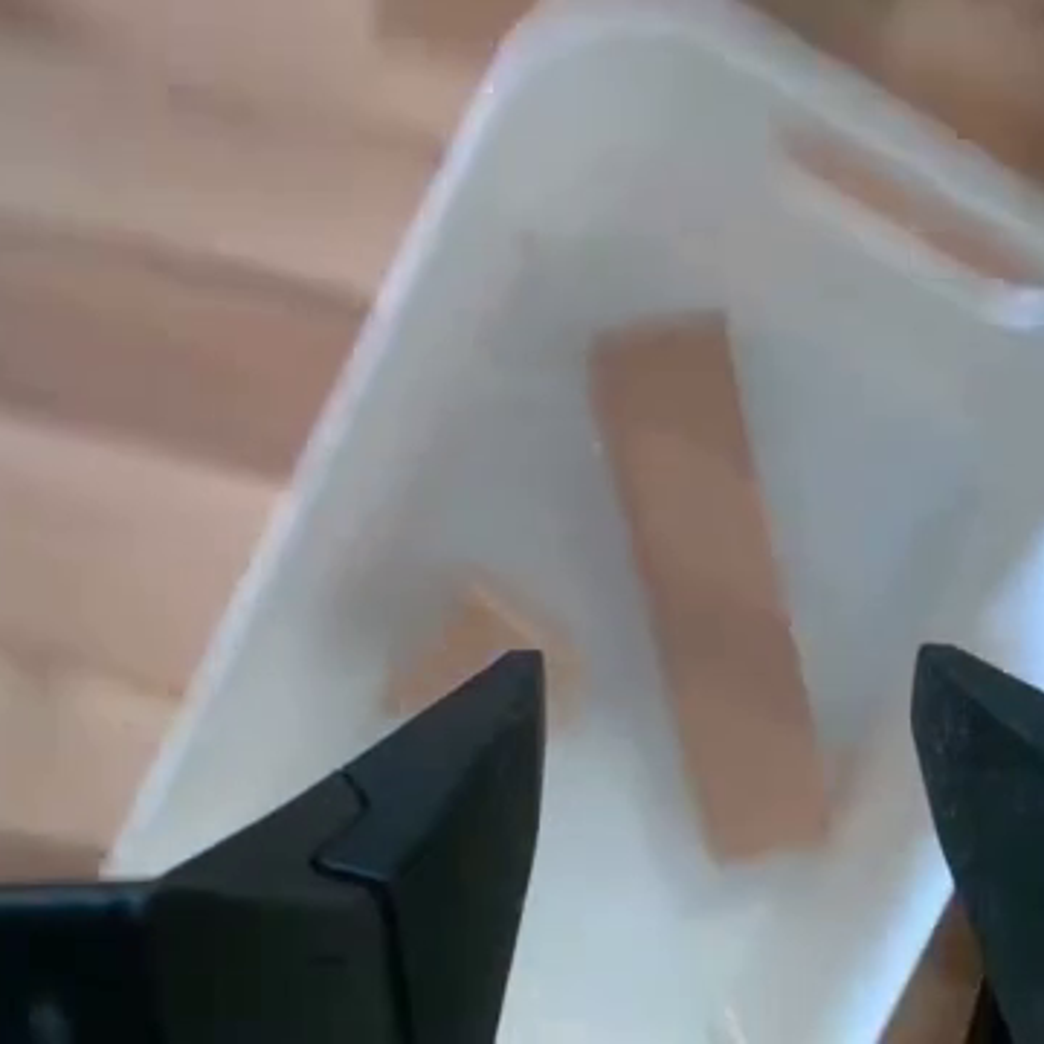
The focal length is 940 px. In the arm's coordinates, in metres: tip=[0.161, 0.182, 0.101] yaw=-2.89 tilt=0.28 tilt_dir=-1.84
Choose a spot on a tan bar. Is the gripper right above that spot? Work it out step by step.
Tan bar: at (703, 581)
Where the gripper would land: (628, 545)
Error right in the picture ≈ 0.018 m
Error up in the picture ≈ -0.008 m
Picture right, in the arm's axes = (cos(yaw), sin(yaw)) = (cos(-2.89), sin(-2.89)) = (-0.969, -0.249)
Picture up, in the arm's axes = (-sin(yaw), cos(yaw)) = (0.249, -0.969)
Move = error right · picture right + error up · picture up = 0.018 · (-0.969, -0.249) + (-0.008) · (0.249, -0.969) = (-0.019, 0.003) m
Goal = tip + move = (0.161, 0.182) + (-0.019, 0.003) = (0.142, 0.185) m
Length of the move = √((-0.019)² + 0.003²) = 0.019 m
Lined up (within 0.02 m)? 0.019 < 0.02, so yes
